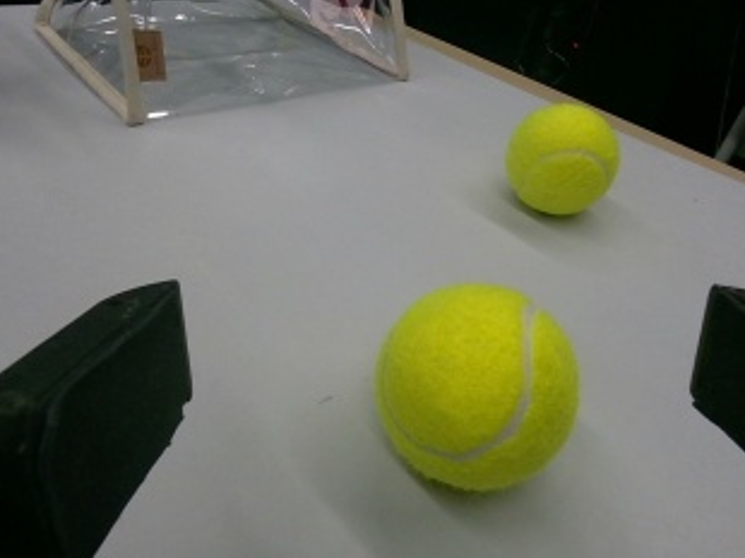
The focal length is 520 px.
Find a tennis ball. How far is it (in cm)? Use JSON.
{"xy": [477, 371], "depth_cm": 14.5}
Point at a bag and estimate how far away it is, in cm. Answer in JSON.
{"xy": [179, 46], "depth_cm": 46.9}
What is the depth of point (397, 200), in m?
0.32
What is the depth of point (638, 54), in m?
1.31
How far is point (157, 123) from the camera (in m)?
0.35
